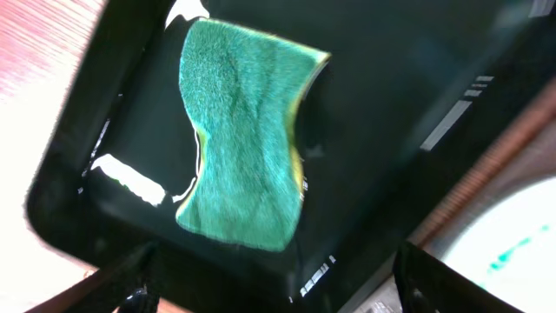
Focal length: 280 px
The sponge, as compared with the glossy black container at 421,51, is found further to the left in the image.
best vertical move in the frame to get away from the sponge: down
